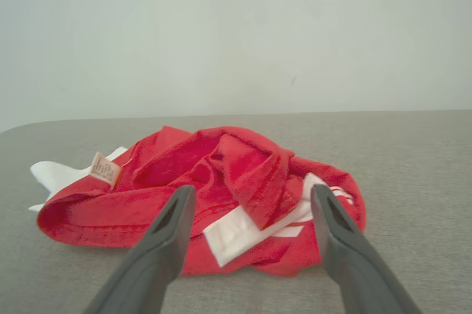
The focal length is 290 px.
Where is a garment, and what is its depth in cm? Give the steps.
Location: (215, 187)
Endpoints: (197, 274), (199, 130)
Size in the image = sqrt((199 - 197)^2 + (274 - 130)^2) = 144 px
Actual size: about 11.7 cm
Depth = focal length * actual size / size in the image = 290 * 11.7 / 144 = 23.6 cm
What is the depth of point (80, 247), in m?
0.255
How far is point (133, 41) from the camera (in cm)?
58.8
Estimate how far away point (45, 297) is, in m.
0.222
